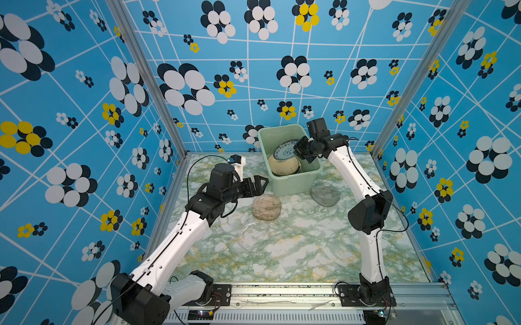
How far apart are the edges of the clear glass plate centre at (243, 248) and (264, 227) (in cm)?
12.4
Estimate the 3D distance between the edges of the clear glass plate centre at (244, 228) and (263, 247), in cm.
12.4
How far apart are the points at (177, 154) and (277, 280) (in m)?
0.909
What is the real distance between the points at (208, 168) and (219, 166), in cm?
62.5
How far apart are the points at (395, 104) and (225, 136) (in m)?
0.915
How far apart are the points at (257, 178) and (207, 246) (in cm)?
44.6
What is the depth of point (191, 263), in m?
0.831
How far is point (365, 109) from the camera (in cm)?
104.3
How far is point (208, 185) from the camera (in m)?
0.559
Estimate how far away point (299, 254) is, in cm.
85.4
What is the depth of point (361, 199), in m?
0.559
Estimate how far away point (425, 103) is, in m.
0.875
